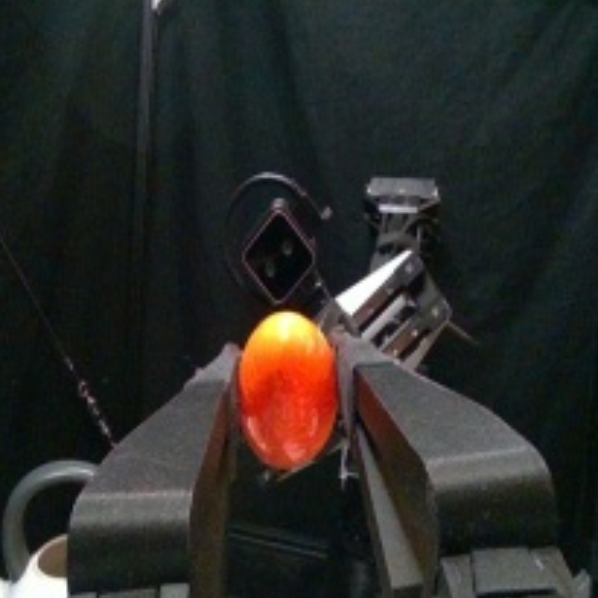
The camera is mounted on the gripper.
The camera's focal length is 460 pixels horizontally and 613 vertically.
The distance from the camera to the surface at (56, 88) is 0.595 metres.
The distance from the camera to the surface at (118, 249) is 0.703 metres.
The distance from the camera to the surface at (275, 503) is 0.747 metres.
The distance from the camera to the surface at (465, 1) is 0.685 metres.
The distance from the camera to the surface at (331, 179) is 0.703 metres.
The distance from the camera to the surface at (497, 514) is 0.074 metres.
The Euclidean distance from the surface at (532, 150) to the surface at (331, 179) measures 0.298 metres.
